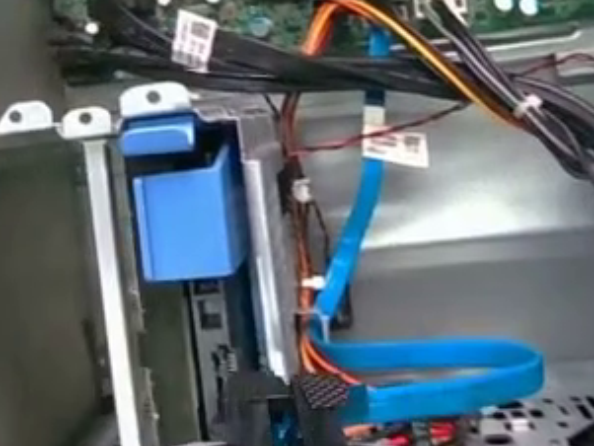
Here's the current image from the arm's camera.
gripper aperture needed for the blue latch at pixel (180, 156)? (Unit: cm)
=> 2.9 cm
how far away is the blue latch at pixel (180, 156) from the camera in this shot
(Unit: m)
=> 0.196 m
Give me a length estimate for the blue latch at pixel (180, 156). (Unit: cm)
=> 4.0 cm
